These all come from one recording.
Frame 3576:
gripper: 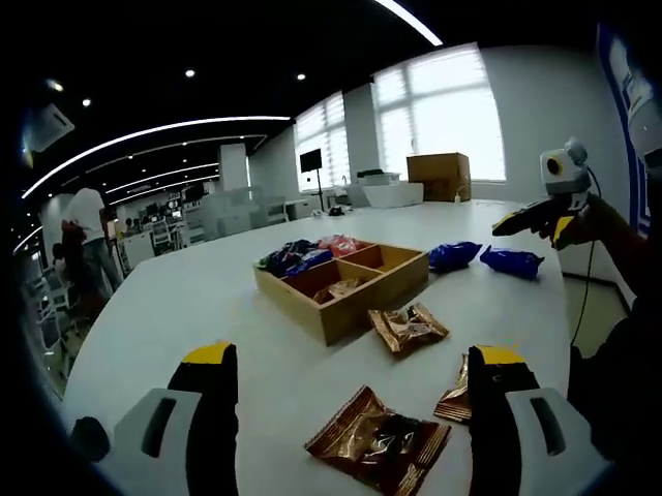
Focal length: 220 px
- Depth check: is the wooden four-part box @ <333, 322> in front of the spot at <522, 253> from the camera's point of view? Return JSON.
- {"answer": true}
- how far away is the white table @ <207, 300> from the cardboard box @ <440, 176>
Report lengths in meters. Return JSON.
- {"answer_m": 1.731}
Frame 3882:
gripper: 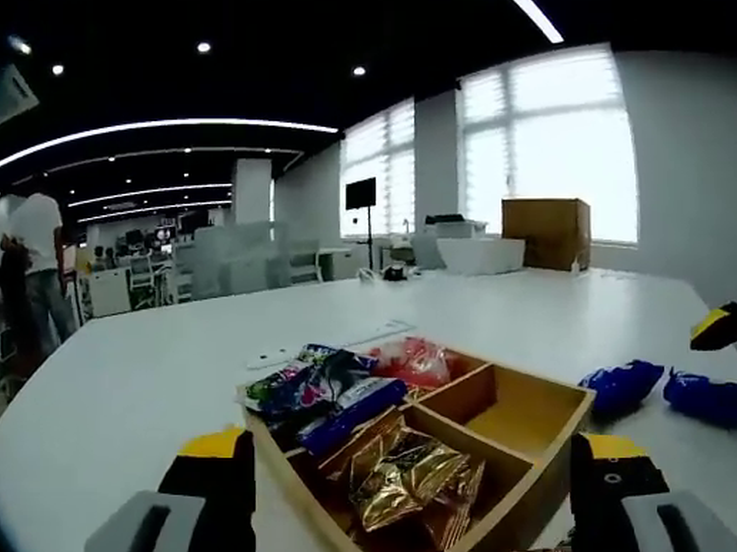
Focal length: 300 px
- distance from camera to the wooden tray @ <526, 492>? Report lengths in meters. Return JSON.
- {"answer_m": 0.097}
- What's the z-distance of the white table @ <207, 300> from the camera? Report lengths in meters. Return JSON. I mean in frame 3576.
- {"answer_m": 0.321}
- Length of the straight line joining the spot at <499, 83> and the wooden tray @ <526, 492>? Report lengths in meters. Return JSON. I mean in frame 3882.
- {"answer_m": 3.269}
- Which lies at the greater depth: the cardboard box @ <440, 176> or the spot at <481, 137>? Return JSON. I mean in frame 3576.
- {"answer": "spot at <481, 137>"}
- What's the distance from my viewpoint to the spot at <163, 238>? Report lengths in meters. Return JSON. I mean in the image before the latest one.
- {"answer_m": 3.734}
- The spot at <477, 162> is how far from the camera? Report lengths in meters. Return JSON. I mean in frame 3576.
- {"answer_m": 1.999}
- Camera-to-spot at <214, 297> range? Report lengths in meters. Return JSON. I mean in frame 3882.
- {"answer_m": 1.135}
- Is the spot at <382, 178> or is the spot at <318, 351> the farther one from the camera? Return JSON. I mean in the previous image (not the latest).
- {"answer": "spot at <382, 178>"}
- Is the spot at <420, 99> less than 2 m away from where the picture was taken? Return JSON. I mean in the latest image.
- {"answer": false}
